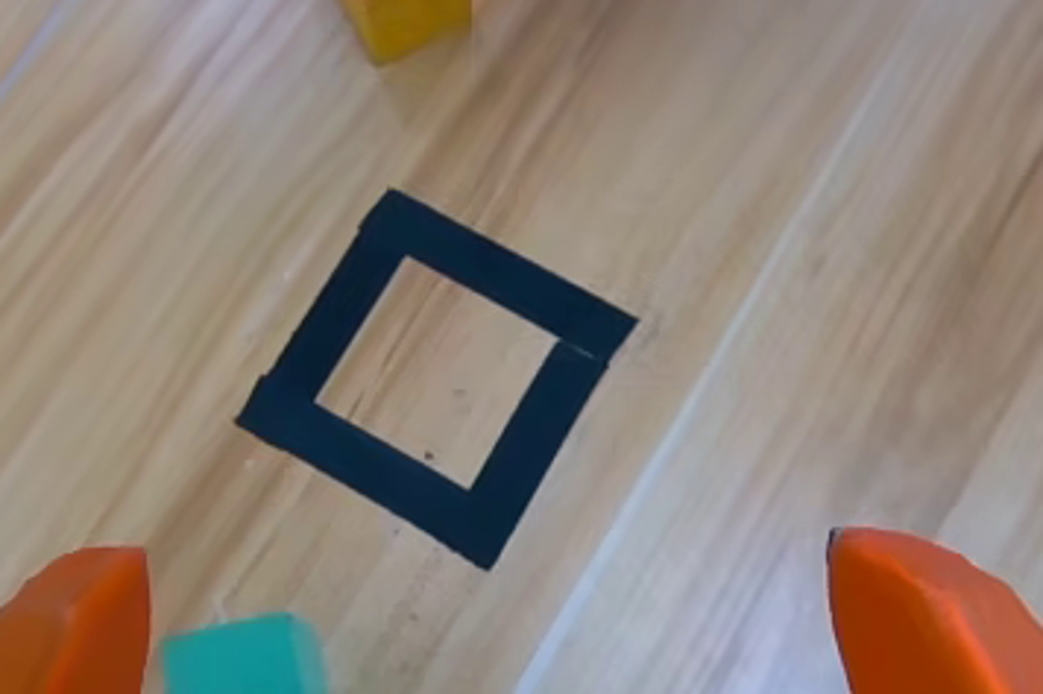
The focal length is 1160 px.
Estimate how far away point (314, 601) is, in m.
0.385
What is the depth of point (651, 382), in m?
0.390
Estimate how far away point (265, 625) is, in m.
0.344
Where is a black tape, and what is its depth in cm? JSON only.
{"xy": [470, 519], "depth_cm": 38.6}
